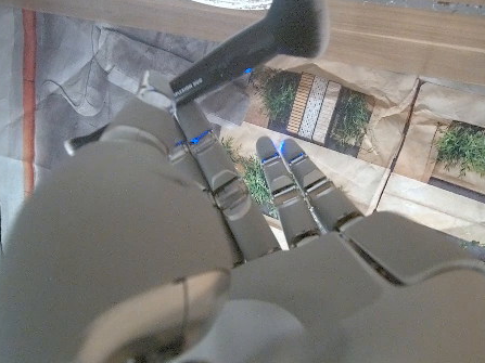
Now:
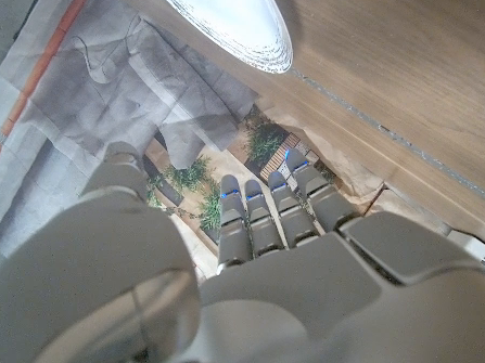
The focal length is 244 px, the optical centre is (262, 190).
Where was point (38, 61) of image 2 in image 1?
[23, 123]
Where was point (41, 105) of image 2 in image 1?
[48, 165]
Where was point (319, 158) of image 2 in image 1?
[341, 85]
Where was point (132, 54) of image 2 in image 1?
[109, 71]
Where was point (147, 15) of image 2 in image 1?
[104, 21]
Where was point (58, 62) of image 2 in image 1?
[42, 115]
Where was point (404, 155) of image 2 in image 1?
[462, 28]
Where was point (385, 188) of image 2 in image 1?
[422, 82]
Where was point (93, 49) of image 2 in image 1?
[69, 84]
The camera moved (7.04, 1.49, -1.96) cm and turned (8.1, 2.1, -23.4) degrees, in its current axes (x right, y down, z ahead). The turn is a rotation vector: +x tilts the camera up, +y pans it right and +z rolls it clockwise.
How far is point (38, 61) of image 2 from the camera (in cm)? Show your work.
In image 1: (23, 123)
Lens distortion: small, but non-square pixels can throw off triangulation
Depth by eye: about 73.9 cm
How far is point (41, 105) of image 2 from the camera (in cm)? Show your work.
In image 1: (48, 165)
Lens distortion: small, but non-square pixels can throw off triangulation
Depth by eye: about 73.2 cm
